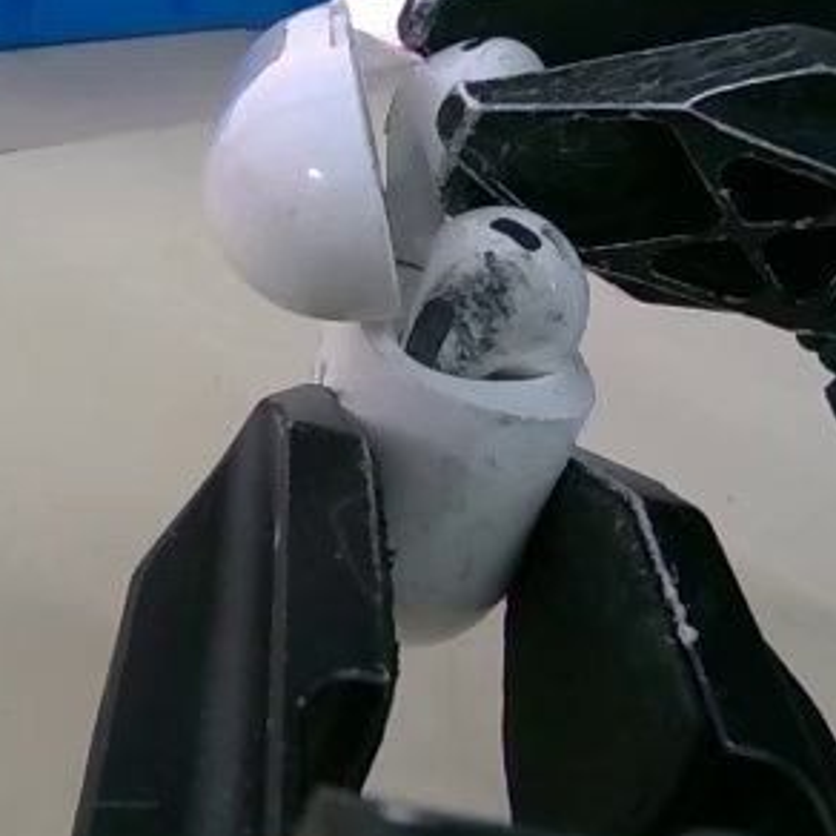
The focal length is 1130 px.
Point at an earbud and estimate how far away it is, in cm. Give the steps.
Pixel: (499, 313)
Endpoints: (425, 278), (589, 319)
Span in the image = √((589 − 425)² + (319 − 278)²) = 169 px
Physical span ≈ 1.3 cm
Depth = focal length × physical span / span in the image = 1130 × 1.3 / 169 = 8.7 cm
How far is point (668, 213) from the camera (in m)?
0.09
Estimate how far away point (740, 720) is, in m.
0.06
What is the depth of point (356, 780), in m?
0.07
